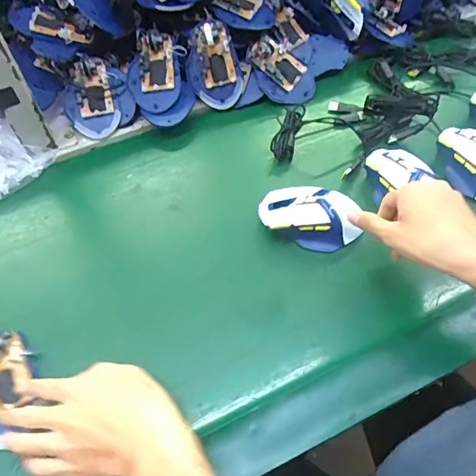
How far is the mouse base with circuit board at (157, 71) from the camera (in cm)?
58.6
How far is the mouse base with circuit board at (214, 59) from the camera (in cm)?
60.1
